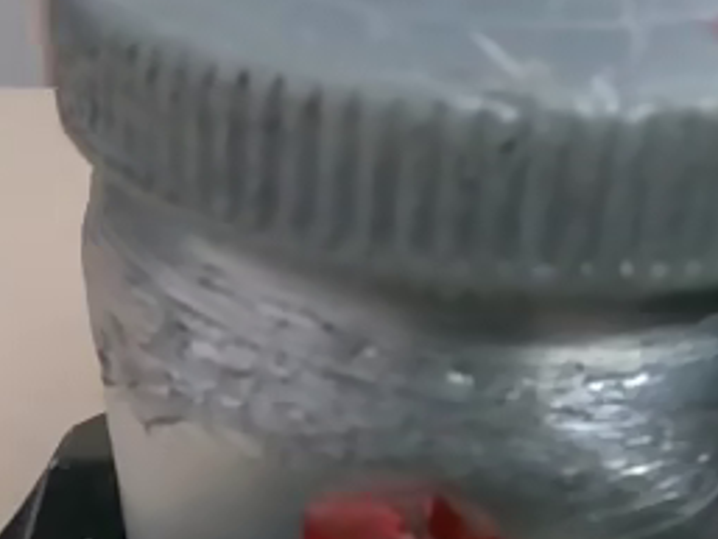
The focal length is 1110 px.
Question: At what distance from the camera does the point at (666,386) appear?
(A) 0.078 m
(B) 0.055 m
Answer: (B)

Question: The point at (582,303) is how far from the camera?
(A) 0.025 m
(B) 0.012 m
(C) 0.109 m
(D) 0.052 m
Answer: (D)

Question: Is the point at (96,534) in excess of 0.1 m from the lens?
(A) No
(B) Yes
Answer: (A)

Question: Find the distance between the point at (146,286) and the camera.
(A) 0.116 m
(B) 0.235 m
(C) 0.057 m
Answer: (C)

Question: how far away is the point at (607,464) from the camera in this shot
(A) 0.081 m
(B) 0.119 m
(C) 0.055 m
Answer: (C)

